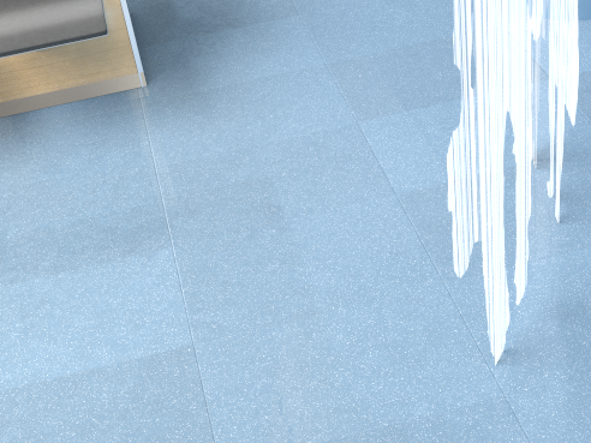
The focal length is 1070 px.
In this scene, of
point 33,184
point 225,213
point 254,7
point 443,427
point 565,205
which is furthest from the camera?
point 254,7

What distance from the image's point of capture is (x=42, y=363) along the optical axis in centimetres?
301

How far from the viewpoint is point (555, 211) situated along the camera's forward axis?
3238 mm

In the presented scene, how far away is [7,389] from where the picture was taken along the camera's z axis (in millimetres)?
2936

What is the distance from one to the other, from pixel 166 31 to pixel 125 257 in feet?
5.31

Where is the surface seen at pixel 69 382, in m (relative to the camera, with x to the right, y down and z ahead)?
(-0.62, 0.44, 2.92)

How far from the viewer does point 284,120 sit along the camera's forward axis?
3.94 metres

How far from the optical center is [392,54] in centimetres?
425

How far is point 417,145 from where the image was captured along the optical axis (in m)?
3.68

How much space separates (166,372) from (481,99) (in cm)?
119

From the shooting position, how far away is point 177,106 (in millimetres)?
4137

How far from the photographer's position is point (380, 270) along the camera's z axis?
124 inches

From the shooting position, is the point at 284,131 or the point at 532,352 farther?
the point at 284,131

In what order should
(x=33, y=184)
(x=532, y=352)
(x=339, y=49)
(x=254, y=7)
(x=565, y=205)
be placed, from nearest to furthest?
(x=532, y=352)
(x=565, y=205)
(x=33, y=184)
(x=339, y=49)
(x=254, y=7)

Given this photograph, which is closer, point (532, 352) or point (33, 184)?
point (532, 352)

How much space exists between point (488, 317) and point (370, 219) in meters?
0.83

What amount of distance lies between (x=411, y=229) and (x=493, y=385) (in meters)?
0.73

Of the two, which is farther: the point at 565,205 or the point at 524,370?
the point at 565,205

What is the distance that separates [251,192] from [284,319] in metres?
0.68

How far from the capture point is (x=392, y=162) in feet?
11.9

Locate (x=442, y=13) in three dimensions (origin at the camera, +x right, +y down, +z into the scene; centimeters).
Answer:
(61, -86, 449)

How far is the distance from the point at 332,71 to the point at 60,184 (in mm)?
1146

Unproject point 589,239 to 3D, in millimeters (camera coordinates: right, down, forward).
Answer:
(869, 53, 3129)
